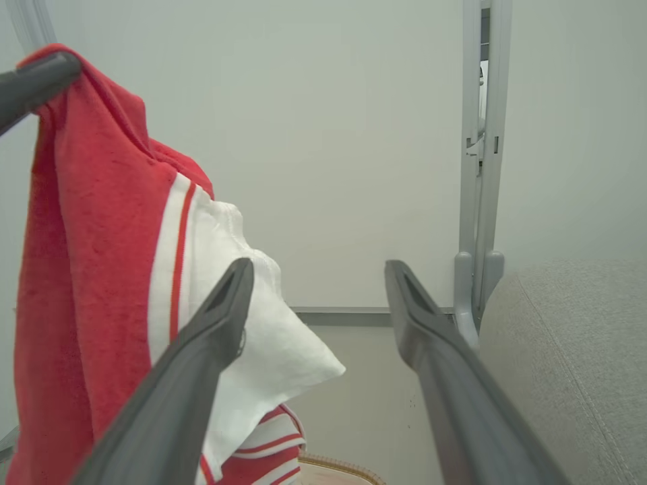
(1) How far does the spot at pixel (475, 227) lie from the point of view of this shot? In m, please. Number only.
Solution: 0.776
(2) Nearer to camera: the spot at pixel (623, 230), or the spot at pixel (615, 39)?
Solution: spot at pixel (615, 39)
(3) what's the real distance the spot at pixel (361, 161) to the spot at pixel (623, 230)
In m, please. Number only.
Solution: 0.577
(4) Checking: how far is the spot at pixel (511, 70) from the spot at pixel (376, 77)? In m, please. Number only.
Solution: 0.258
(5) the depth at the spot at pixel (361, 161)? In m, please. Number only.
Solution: 0.765
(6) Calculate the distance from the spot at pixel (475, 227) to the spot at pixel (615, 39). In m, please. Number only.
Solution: 0.422
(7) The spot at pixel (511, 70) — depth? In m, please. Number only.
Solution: 0.648
